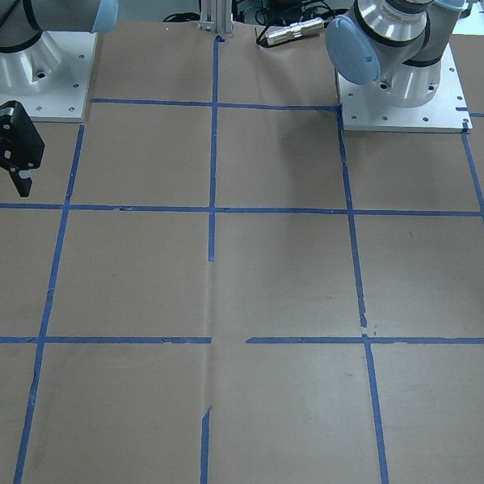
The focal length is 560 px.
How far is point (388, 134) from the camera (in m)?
1.08
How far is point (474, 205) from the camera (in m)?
1.00
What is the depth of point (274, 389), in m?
0.82
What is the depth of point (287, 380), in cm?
82.8
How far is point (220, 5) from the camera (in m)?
1.14
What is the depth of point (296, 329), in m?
0.87
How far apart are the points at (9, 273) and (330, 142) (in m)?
0.61
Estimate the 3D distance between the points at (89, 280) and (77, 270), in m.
0.03
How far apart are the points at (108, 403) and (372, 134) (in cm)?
68.0
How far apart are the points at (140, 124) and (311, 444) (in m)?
0.64
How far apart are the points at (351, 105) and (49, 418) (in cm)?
76.7
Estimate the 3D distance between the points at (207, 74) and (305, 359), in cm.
62.0
